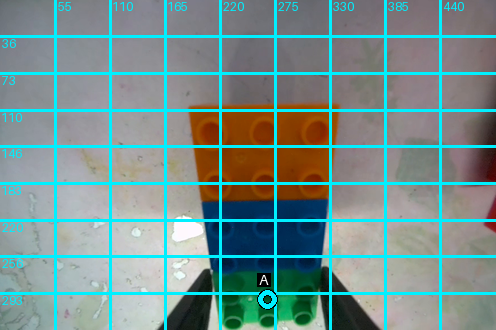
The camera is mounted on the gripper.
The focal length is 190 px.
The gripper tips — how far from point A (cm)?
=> About 1.0 centimeters
